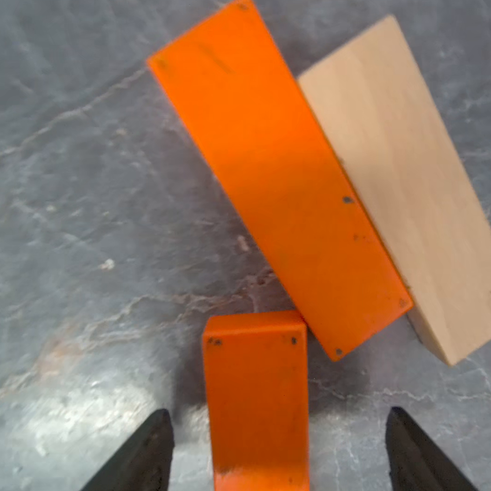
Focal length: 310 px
### what depth is the orange block @ (220, 70) at
(A) 361 millimetres
(B) 78 millimetres
(C) 168 millimetres
(D) 36 millimetres
(B) 78 millimetres

### Width of the orange block @ (220, 70) please.
(A) 51 millimetres
(B) 89 millimetres
(C) 153 millimetres
(D) 30 millimetres
(D) 30 millimetres

